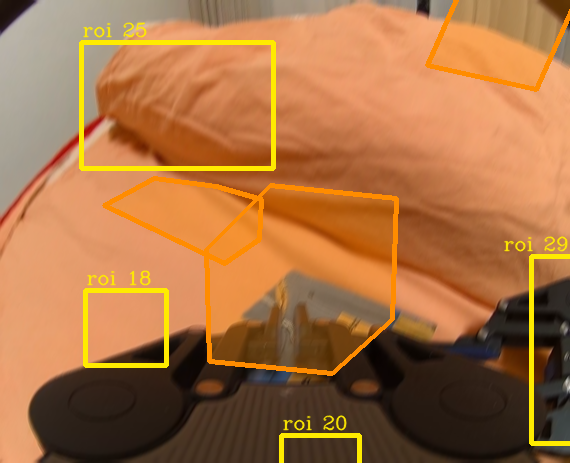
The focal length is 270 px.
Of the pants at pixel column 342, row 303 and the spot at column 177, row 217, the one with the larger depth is the spot at column 177, row 217.
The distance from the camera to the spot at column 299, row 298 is 18.2 cm.
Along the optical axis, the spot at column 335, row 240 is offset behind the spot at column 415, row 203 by 5.9 cm.
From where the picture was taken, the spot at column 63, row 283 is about 20.8 cm away.
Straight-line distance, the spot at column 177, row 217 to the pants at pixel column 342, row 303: 18.1 cm.
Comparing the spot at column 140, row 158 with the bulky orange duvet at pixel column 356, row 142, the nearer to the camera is the bulky orange duvet at pixel column 356, row 142.
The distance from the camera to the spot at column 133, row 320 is 18.9 cm.
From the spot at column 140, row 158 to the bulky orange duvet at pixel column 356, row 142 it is 31.3 cm.
